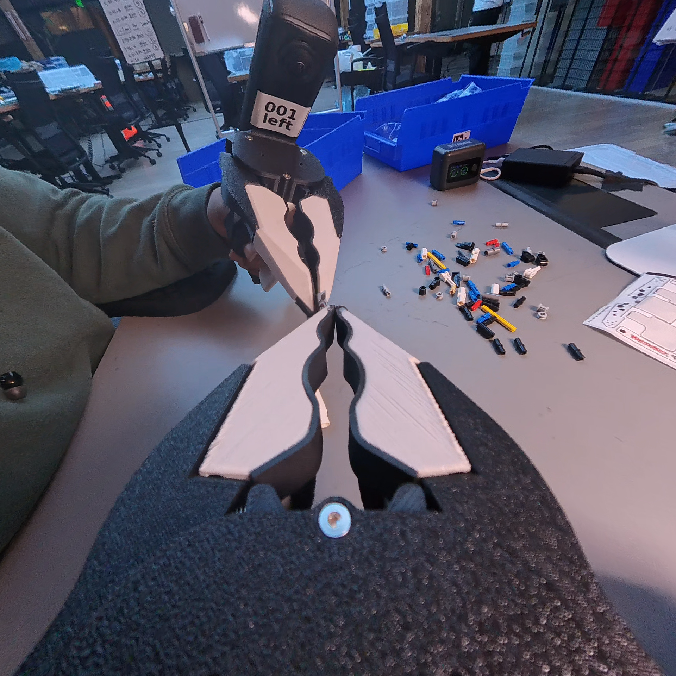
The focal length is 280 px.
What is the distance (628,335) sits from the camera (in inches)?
9.46

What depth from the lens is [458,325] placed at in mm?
277

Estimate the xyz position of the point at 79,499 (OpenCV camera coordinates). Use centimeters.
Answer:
(-18.8, 11.7, 20.7)

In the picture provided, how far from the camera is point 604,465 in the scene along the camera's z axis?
0.180 meters

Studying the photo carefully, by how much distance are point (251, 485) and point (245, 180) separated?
20.3cm

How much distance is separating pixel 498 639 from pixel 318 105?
4.788m

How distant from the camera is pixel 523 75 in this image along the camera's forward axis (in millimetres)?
4357

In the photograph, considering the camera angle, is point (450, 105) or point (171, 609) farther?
point (450, 105)

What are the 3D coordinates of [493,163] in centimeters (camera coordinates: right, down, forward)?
(28.6, -32.1, 52.2)

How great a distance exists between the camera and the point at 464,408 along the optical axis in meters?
0.080

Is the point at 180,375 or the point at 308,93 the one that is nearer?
the point at 308,93

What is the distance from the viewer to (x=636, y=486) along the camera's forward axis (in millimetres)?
170

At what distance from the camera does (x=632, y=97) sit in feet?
10.592

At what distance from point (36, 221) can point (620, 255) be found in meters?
0.634

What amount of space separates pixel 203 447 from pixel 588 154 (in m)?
1.631

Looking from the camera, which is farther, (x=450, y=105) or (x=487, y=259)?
(x=450, y=105)

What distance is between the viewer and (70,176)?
3.151 metres

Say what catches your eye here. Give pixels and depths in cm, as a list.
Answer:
- sticker sheet [636, 318]: 24.9 cm
